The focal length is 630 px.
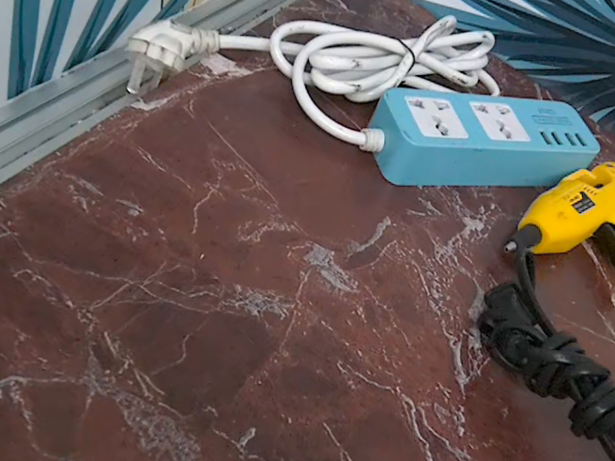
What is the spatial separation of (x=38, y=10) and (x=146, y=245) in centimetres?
16.9

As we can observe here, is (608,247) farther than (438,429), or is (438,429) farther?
(608,247)

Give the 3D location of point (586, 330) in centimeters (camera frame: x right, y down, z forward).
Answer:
(16.2, 5.5, 35.6)

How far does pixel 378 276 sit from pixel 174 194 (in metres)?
0.11

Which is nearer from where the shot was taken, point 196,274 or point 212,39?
point 196,274

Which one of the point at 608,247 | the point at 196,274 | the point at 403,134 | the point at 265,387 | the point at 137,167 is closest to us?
the point at 265,387

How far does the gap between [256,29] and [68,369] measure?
0.881 ft

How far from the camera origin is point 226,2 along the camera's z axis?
535mm

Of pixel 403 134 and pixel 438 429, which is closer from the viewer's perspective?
pixel 438 429

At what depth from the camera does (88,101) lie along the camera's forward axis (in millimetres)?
377

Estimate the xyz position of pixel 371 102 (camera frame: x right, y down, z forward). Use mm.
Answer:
(44, -80, 428)

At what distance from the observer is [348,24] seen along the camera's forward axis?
1.580 ft

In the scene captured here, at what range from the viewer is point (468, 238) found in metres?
0.38

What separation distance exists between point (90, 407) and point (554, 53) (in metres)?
0.46

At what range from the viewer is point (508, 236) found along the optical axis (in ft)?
1.27

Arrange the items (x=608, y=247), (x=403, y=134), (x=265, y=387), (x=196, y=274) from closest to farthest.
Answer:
(x=265, y=387) < (x=196, y=274) < (x=403, y=134) < (x=608, y=247)

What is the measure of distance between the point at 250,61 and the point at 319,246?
0.14m

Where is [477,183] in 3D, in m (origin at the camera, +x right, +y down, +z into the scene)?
(0.111, -0.028, 0.406)

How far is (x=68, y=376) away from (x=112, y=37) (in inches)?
10.87

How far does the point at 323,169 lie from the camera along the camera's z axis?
0.37 metres

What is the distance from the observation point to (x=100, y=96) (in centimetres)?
38.3

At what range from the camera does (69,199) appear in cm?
30.5

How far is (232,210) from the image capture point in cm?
33.1
